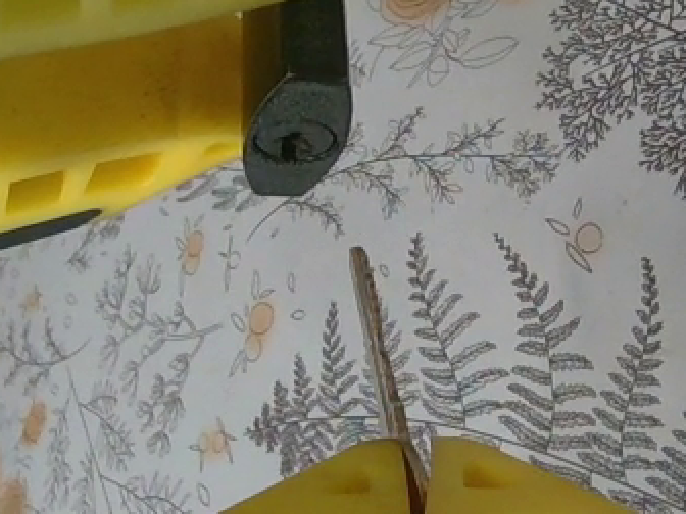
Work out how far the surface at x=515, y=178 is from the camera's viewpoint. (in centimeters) 20.7 centimeters
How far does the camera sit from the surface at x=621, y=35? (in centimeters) 19.1 centimeters
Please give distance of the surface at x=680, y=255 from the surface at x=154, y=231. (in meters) 0.234 meters
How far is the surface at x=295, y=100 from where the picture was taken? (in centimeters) 9.5 centimeters
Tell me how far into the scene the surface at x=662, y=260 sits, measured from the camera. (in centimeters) 17.2 centimeters
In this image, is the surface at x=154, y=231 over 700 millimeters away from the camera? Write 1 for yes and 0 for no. 0
